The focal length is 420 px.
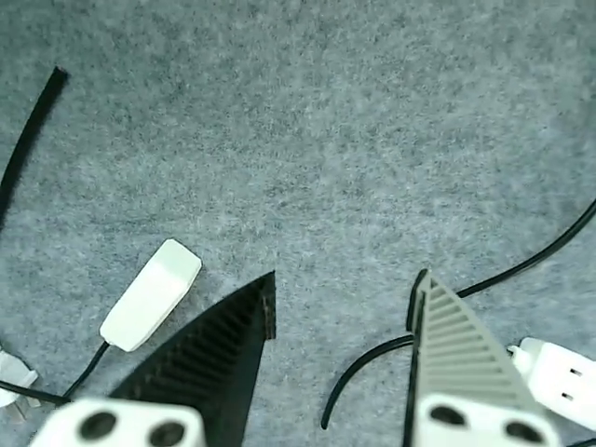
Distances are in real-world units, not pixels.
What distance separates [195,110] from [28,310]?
135mm

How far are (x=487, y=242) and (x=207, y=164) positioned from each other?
129mm

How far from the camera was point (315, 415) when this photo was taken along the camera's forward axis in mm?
228

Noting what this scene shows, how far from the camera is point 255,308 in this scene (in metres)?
0.116

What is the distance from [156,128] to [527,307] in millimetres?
188

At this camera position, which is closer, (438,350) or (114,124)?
(438,350)

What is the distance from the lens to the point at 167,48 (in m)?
0.167

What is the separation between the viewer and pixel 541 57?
16.4 cm

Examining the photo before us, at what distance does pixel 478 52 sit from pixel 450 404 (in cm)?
13.8

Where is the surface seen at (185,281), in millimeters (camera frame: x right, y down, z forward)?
(-44, 26, 177)

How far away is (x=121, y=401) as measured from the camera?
0.077 meters

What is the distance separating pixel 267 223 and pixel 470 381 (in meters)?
0.120

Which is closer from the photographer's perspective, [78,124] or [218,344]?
[218,344]

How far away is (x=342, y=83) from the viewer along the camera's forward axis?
0.555 feet

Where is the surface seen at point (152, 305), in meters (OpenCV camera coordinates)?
(-0.058, 0.036, 0.177)

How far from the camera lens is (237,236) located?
0.193 m

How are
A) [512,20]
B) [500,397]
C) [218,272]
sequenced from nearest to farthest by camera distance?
1. [500,397]
2. [512,20]
3. [218,272]

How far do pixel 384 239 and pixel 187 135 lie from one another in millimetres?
98

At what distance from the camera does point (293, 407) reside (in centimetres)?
22.6

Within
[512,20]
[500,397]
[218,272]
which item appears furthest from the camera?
[218,272]

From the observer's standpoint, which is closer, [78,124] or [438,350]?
[438,350]

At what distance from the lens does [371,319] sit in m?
0.206

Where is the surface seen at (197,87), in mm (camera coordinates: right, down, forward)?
(-37, -53, 171)
